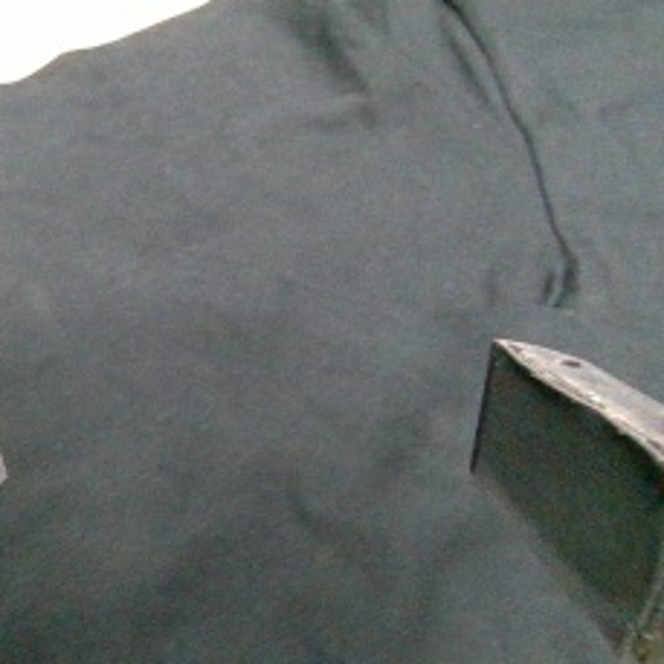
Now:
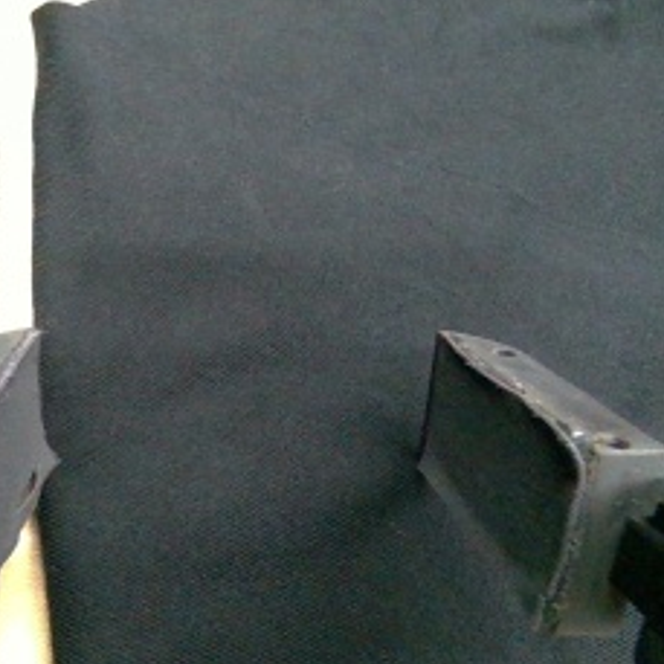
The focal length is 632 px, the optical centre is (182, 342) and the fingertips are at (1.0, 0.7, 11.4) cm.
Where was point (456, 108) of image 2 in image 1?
[234, 199]
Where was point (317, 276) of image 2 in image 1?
[103, 371]
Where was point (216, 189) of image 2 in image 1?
[6, 297]
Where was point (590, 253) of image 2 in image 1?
[352, 325]
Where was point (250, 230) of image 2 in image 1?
[39, 333]
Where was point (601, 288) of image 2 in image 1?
[362, 356]
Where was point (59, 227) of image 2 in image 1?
out of view
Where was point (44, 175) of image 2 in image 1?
out of view
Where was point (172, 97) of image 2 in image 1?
out of view
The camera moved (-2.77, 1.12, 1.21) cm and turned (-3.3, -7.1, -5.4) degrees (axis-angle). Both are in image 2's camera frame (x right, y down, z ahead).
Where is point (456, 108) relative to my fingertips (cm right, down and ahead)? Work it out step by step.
Match in image 1: (234, 199)
Lens distortion: small
With the camera's turn undone = (234, 199) rotated by (3.3, 7.1, 5.4) degrees = (331, 166)
Parallax in x = 331 - 456 = -125 px
Pixels from centre = 331 - 182 = 149 px
Depth = (focal length × move right - pixels from centre × move ahead) / parallax = (632 × (-2.77) - 149 × 1.21) / (-125) = (-1750.64 - 180.29) / (-125) = -1930.93 / (-125) = 15.4 cm
Right of the camera = (x - centre x) × depth / focal length = (456 - 182) × 15.4 / 632 = 6.7 cm
Down from the camera = (y - centre y) × depth / focal length = (108 - 342) × 15.4 / 632 = -5.7 cm
From the fingertips = (right, down, depth) - fingertips = (6.7, -5.7, 15.4) - (1.0, 0.7, 11.4) = (5.7, -6.4, 4.0) cm
Between the fingers? no
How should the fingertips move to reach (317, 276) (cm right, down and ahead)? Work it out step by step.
Match in image 1: (103, 371)
Lens distortion: small
With the camera's turn undone = (103, 371) rotated by (3.3, 7.1, 5.4) degrees = (181, 331)
Parallax in x = 181 - 317 = -136 px
Pixels from centre = 181 - 182 = -1 px
Depth = (focal length × move right - pixels from centre × move ahead) / parallax = (632 × (-2.77) - (-1) × 1.21) / (-136) = (-1750.64 - (-1.21)) / (-136) = -1749.43 / (-136) = 12.9 cm
Right of the camera = (x - centre x) × depth / focal length = (317 - 182) × 12.9 / 632 = 2.8 cm
Down from the camera = (y - centre y) × depth / focal length = (276 - 342) × 12.9 / 632 = -1.3 cm
From the fingertips = (right, down, depth) - fingertips = (2.8, -1.3, 12.9) - (1.0, 0.7, 11.4) = (1.8, -2.0, 1.5) cm
Between the fingers? no
